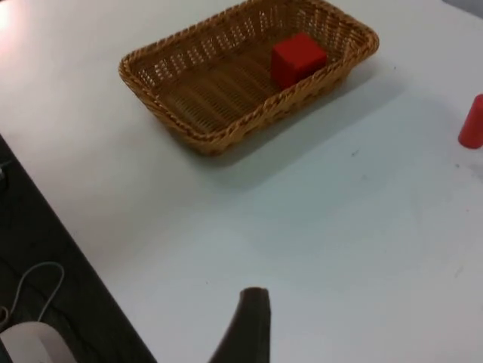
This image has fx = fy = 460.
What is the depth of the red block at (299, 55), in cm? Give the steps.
Actual size ≈ 6.7 cm
Opposite edges: (271, 72), (318, 45)
Size in pixels = sqrt((318 - 271)^2 + (72 - 45)^2) = 54 px
Depth = focal length * actual size / size in pixels = 460 * 6.7 / 54 = 57.1 cm
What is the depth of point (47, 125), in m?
0.594
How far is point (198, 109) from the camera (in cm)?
58.0
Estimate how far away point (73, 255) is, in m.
1.364
